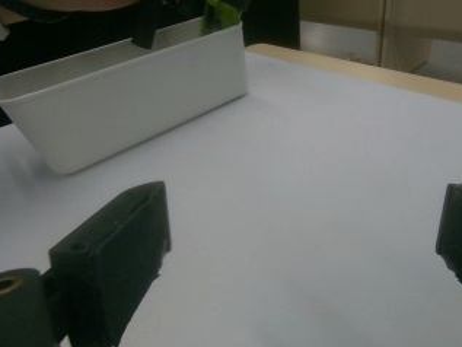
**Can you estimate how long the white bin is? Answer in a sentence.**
I'd guess 25.4 centimeters.

